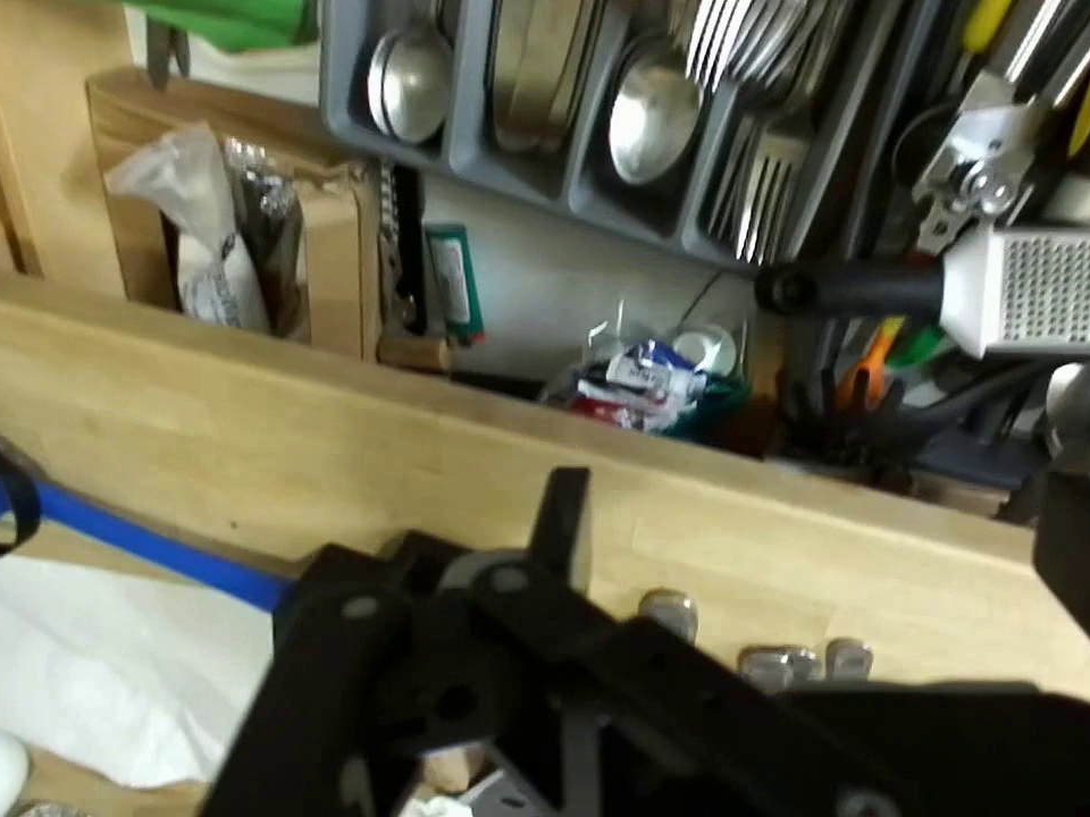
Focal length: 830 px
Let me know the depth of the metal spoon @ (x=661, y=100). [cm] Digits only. 39.8
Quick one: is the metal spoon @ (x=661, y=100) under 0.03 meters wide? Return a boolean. false
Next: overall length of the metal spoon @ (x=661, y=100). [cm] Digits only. 6.6
